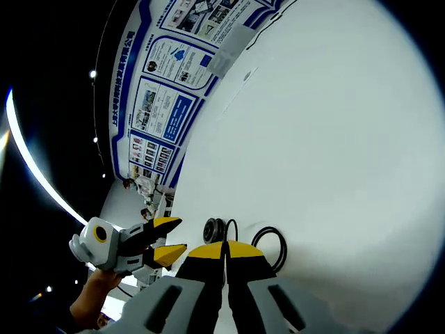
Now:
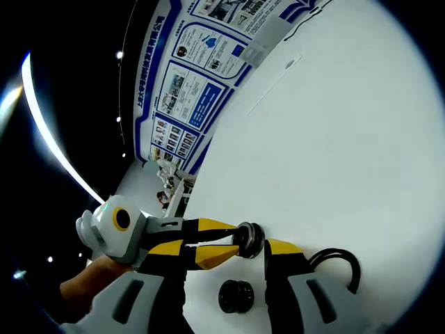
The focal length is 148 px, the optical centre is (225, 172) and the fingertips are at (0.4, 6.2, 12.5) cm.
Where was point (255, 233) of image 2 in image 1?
[218, 226]
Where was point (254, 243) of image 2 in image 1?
[217, 233]
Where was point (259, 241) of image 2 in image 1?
[221, 231]
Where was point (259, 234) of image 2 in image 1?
[221, 226]
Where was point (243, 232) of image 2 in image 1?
[209, 226]
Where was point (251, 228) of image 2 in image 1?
[215, 222]
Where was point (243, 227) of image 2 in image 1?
[209, 222]
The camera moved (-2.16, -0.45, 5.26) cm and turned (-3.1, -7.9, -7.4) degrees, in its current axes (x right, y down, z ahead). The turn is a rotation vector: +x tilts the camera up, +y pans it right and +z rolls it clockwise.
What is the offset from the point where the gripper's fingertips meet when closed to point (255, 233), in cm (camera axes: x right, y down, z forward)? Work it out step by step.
Match in image 1: (218, 226)
Lens distortion: too large to triangulate
Depth ≈ 14.5 cm
Right of the camera ≈ 3.2 cm
Down from the camera ≈ 6.5 cm
Offset = (right, down, depth) - fingertips = (3.2, 6.5, 14.5) - (0.4, 6.2, 12.5) = (2.8, 0.3, 2.0) cm
If I closed now, would that point be between the fingertips? no
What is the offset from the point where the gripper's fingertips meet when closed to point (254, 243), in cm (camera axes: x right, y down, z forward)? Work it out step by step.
Match in image 1: (217, 233)
Lens distortion: too large to triangulate
Depth ≈ 14.0 cm
Right of the camera ≈ 3.0 cm
Down from the camera ≈ 7.5 cm
Offset = (right, down, depth) - fingertips = (3.0, 7.5, 14.0) - (0.4, 6.2, 12.5) = (2.6, 1.3, 1.5) cm
If I closed now, would that point be between the fingertips? maybe
